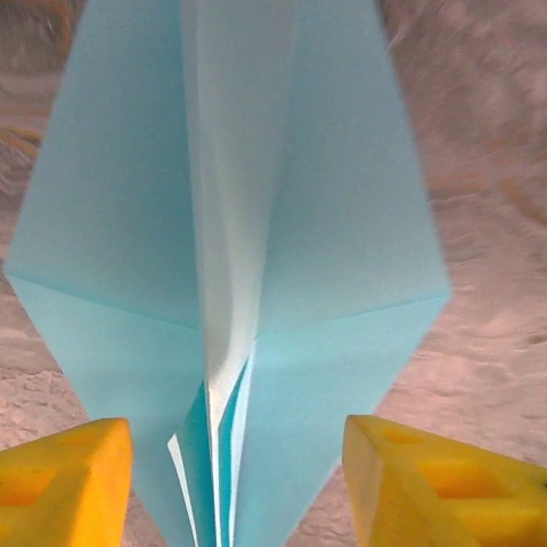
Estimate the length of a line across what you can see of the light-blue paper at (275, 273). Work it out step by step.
Real size ≈ 12.9 cm
Endpoints: (7, 273), (445, 273)
Size in the image = 445 - 7 = 438 px
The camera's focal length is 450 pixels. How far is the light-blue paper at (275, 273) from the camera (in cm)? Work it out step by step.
Distance from the camera = focal length * real size / size in the image = 450 * 12.9 / 438 = 13.3 cm
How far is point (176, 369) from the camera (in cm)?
13.4
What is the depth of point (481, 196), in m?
0.13
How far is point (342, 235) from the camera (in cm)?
12.9
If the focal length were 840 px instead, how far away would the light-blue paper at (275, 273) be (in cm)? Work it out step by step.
Distance from the camera = focal length * real size / size in the image = 840 * 12.9 / 438 = 24.7 cm
